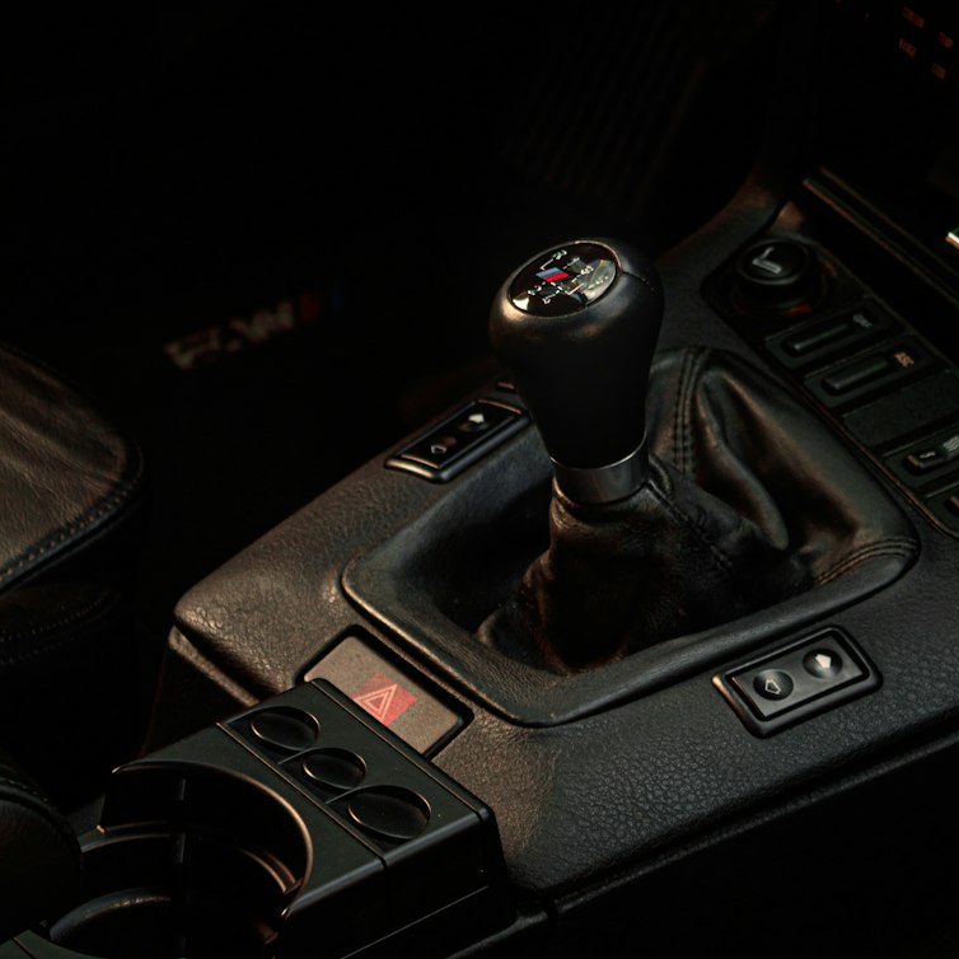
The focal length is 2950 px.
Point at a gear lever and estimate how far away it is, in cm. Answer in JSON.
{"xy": [584, 360], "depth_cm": 99.2}
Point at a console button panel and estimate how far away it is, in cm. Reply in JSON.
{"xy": [897, 422], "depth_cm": 113.7}
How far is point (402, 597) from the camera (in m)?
1.082
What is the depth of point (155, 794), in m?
0.963
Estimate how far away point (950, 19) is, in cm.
109.3
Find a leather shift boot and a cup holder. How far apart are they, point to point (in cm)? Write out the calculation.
Leather shift boot: pixel (689, 524), depth ≈ 105.7 cm
Cup holder: pixel (188, 871), depth ≈ 96.5 cm
Offset in the image plane ≈ 19.9 cm
Depth offset = 105.7 - 96.5 = 9.2 cm
Total distance = √(offset in the image plane² + depth offset²) = √(19.9² + 9.2²) = 21.9 cm
